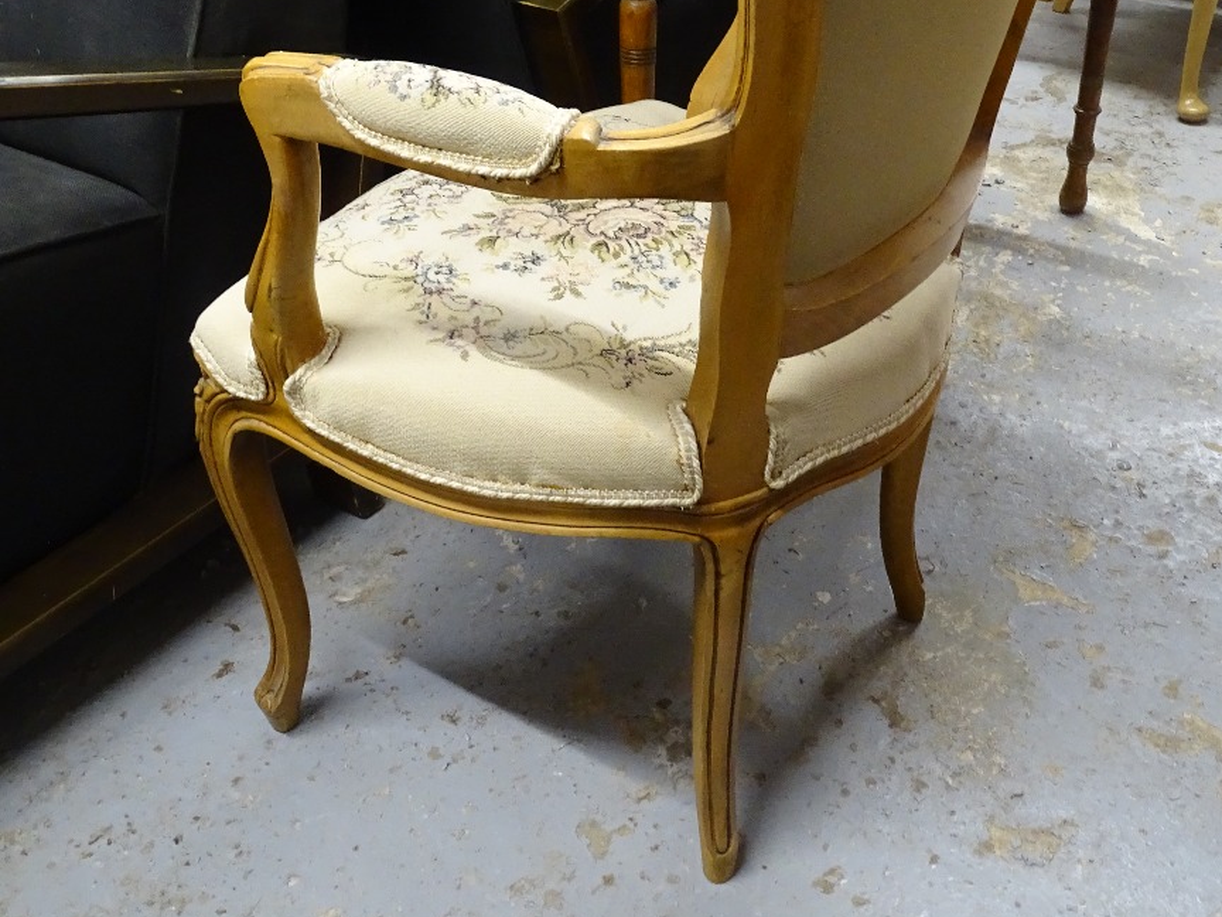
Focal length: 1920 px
Of the pale wood chair frame seen at (723, 173) and the floral tapestry seat cushion seen at (555, 345), the one farther from the camera is the floral tapestry seat cushion.
From the look of it, the spot at (591, 627) is 208 cm from the camera.
Taking depth into account, the floral tapestry seat cushion seen at (555, 345) and the pale wood chair frame seen at (723, 173) are 29 cm apart.
The photo places the spot at (760, 733) at a depth of 195 cm.
The range from the camera to the spot at (149, 360) is 198 cm.
The distance between the lens and the spot at (38, 214) is 188 cm.
